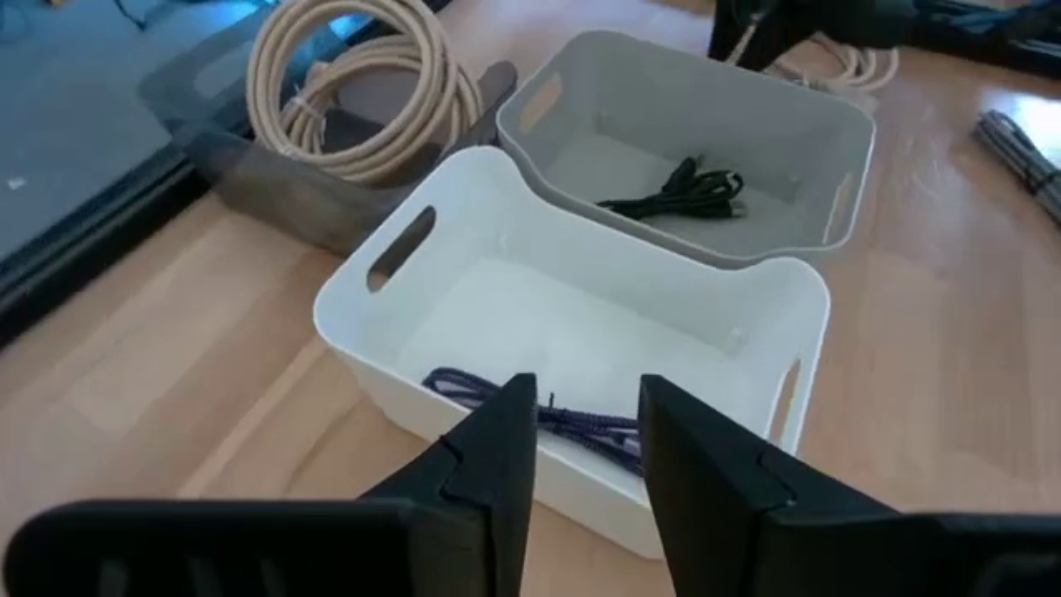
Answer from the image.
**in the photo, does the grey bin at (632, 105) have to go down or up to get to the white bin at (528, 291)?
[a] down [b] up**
[a] down

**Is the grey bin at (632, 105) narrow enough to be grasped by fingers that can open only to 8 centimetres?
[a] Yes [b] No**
[b] No

